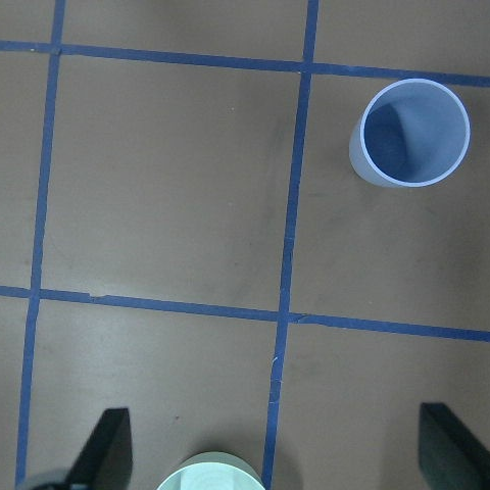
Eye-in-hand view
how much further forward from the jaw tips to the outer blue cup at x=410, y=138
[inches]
about 11.1 in
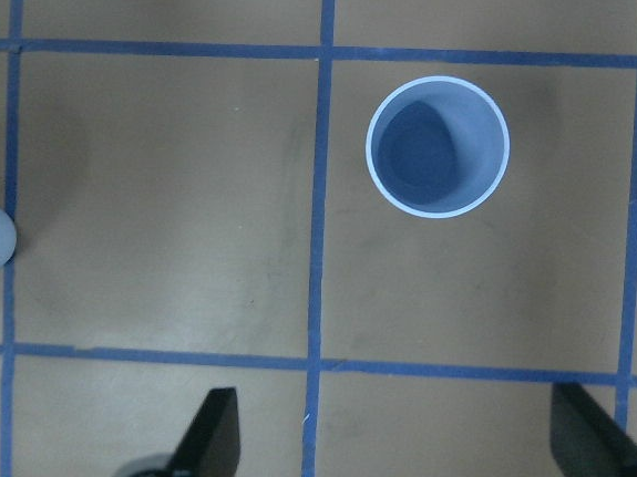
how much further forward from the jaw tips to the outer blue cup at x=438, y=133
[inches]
about 9.1 in
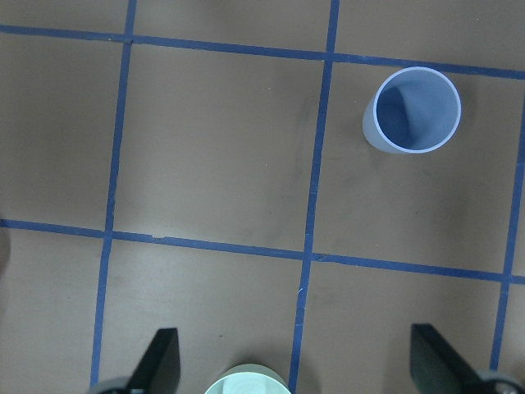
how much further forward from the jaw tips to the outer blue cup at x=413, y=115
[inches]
about 11.1 in
